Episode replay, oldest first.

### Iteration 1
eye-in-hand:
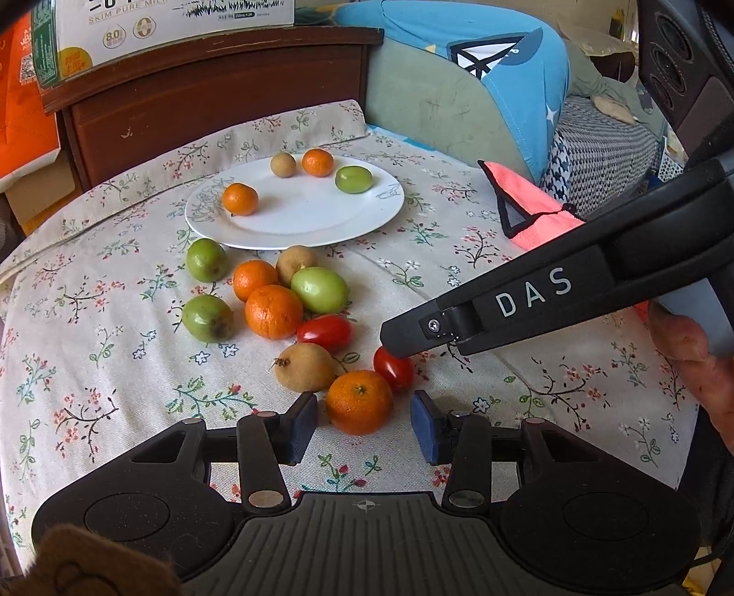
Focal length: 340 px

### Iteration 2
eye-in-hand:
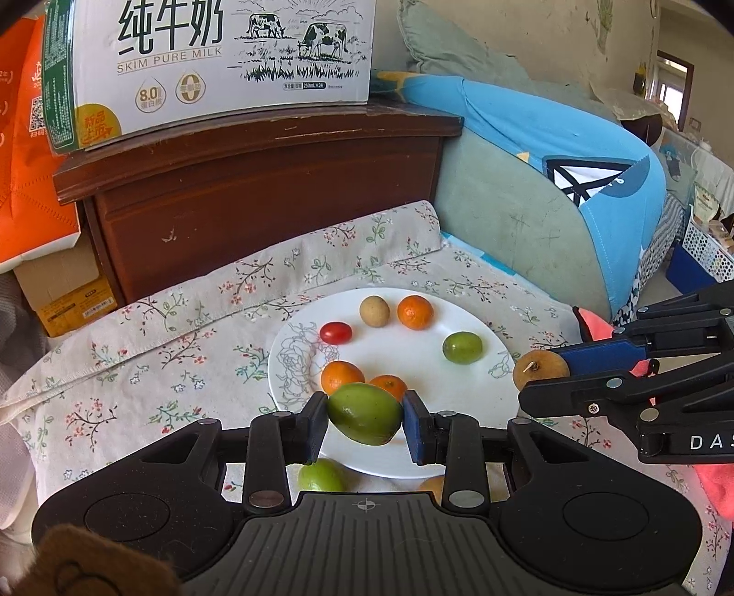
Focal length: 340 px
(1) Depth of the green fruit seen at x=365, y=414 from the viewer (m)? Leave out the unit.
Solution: 0.138
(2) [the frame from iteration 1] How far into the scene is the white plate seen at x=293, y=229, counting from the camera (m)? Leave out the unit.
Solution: 0.265
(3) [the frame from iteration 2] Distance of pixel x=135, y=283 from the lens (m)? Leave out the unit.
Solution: 0.278
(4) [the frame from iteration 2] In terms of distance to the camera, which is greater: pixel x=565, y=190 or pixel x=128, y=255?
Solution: pixel x=565, y=190
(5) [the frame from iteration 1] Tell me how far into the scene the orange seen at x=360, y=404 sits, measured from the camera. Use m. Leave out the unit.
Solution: 0.146
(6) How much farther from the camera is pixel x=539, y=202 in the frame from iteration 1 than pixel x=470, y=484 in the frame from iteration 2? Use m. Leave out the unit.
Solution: 0.251
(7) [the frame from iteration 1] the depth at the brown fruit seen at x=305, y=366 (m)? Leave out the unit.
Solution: 0.159
